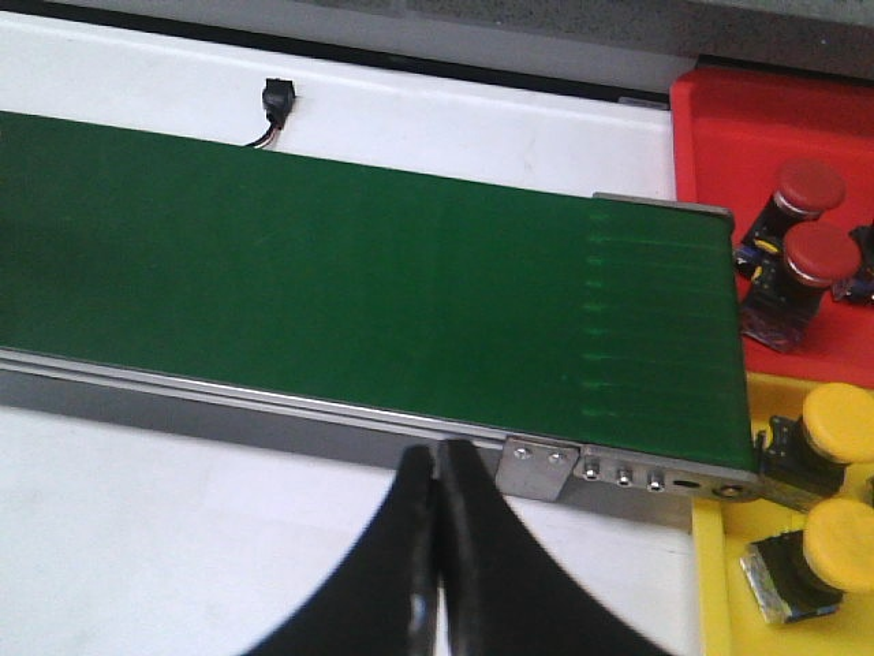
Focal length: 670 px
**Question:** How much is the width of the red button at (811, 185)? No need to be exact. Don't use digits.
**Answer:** four centimetres

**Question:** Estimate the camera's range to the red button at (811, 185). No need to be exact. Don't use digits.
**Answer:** thirty-eight centimetres

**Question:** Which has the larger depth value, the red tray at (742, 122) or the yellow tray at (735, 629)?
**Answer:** the red tray

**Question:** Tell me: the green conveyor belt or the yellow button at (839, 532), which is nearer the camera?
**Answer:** the yellow button

